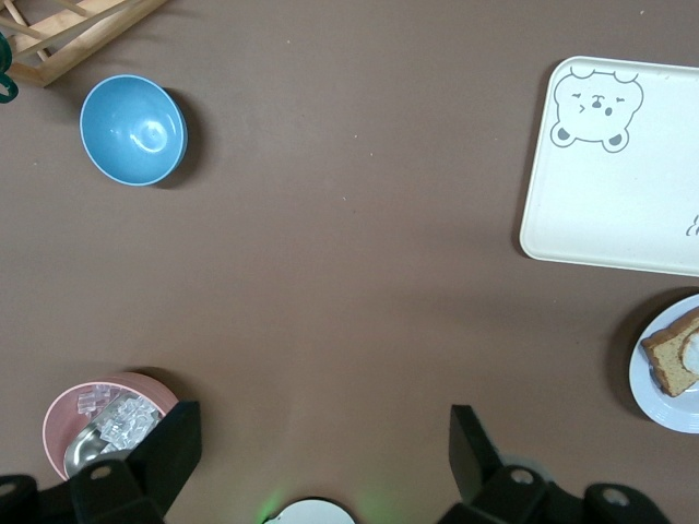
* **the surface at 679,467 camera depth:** 67 cm
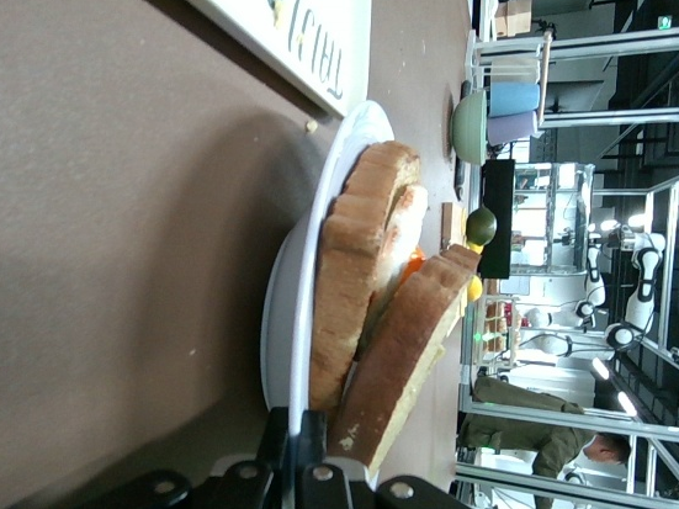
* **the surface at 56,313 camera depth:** 11 cm
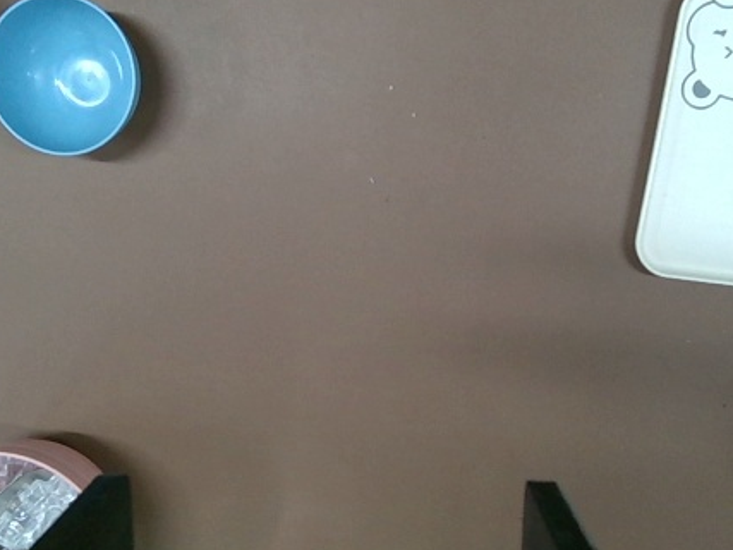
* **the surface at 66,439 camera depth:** 69 cm
